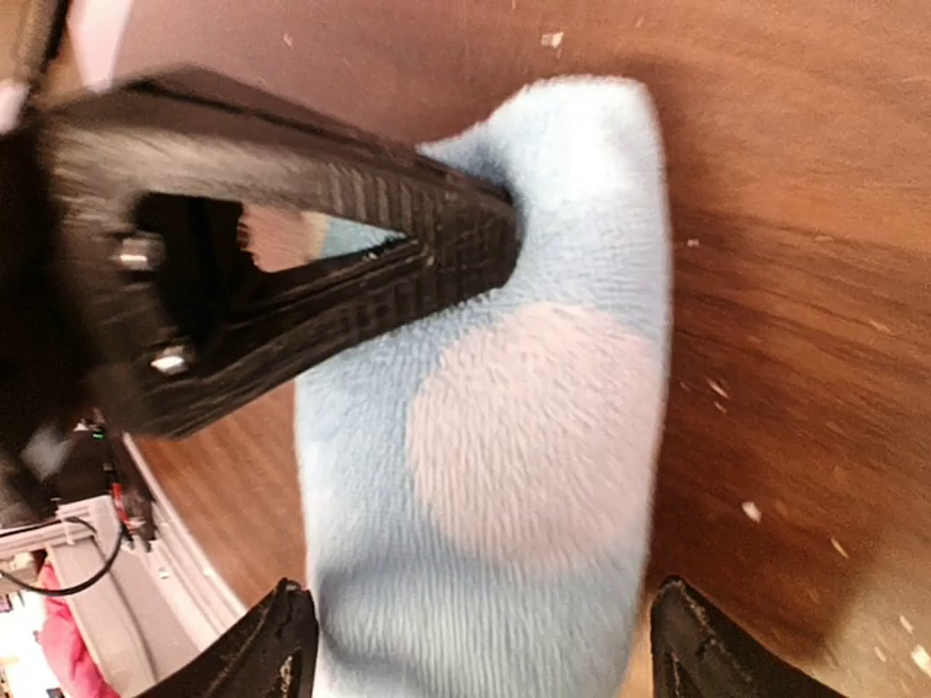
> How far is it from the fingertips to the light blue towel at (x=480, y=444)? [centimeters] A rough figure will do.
4 cm.
